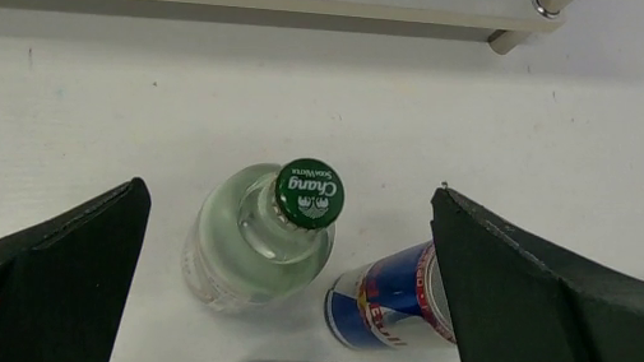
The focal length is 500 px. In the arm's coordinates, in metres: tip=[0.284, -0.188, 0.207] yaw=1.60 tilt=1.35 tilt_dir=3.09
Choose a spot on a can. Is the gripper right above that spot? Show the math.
Can: at (384, 305)
Spot straight below the gripper: (235, 248)
Error right in the image ~ 0.086 m
Error up in the image ~ -0.015 m
Image right, in the arm's axes = (cos(yaw), sin(yaw)) = (cos(1.60), sin(1.60)) = (-0.029, 1.000)
Image up, in the arm's axes = (-sin(yaw), cos(yaw)) = (-1.000, -0.029)
Move = error right * image right + error up * image up = 0.086 * (-0.029, 1.000) + (-0.015) * (-1.000, -0.029) = (0.013, 0.086) m
Target = tip + move = (0.284, -0.188) + (0.013, 0.086) = (0.297, -0.102) m
Length of the move = sqrt(0.013**2 + 0.086**2) = 0.087 m
Lined up (within 0.02 m)? 0.087 >= 0.02, so no
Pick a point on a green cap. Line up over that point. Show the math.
Green cap: at (307, 185)
Spot straight below the gripper: (235, 248)
Error right in the image ~ 0.015 m
Error up in the image ~ 0.015 m
Image right, in the arm's axes = (cos(yaw), sin(yaw)) = (cos(1.60), sin(1.60)) = (-0.029, 1.000)
Image up, in the arm's axes = (-sin(yaw), cos(yaw)) = (-1.000, -0.029)
Move = error right * image right + error up * image up = 0.015 * (-0.029, 1.000) + 0.015 * (-1.000, -0.029) = (-0.015, 0.015) m
Target = tip + move = (0.284, -0.188) + (-0.015, 0.015) = (0.269, -0.173) m
Length of the move = sqrt((-0.015)**2 + 0.015**2) = 0.021 m
Lined up already (within 0.02 m)? 0.021 >= 0.02, so no
